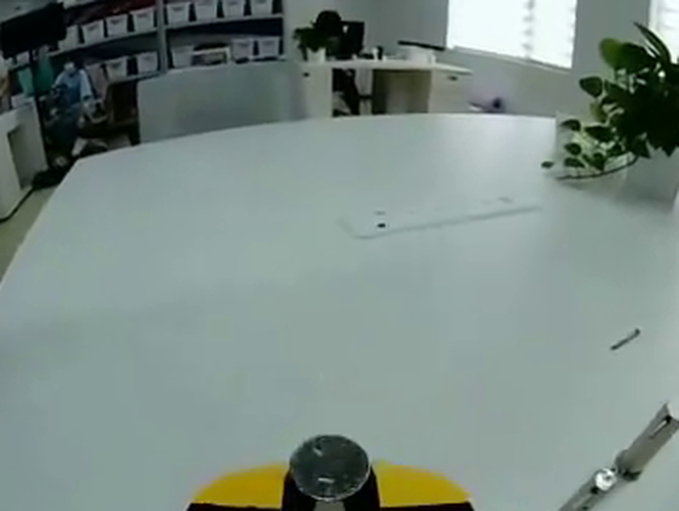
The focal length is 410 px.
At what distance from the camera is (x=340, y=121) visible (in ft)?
3.205

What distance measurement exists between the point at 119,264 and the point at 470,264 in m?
0.389

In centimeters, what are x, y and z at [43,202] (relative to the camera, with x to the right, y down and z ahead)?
(-228.6, -46.4, 254.1)

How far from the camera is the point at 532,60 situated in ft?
9.107

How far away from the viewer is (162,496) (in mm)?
194

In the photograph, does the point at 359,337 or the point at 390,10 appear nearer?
the point at 359,337

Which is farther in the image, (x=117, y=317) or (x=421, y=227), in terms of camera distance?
(x=421, y=227)

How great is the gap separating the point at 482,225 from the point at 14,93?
424.1 cm

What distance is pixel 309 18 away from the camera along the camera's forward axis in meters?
4.384

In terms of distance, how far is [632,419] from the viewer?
9.36 inches

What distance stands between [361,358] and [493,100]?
353.5 centimetres

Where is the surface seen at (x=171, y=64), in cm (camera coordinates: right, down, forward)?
(-190.3, -225.9, 407.9)

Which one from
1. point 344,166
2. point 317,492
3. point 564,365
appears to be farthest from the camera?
point 344,166

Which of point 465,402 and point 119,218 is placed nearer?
point 465,402

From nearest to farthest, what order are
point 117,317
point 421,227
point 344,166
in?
point 117,317 < point 421,227 < point 344,166

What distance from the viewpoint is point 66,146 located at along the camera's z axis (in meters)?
3.152

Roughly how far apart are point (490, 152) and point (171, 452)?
0.790 metres

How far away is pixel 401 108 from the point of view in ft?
11.060

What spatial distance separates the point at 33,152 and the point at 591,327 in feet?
12.595

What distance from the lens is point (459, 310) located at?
1.161ft

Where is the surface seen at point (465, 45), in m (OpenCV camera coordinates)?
(1.232, -2.063, 3.472)

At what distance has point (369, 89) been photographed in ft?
13.511

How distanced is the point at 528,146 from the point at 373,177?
19.30 inches
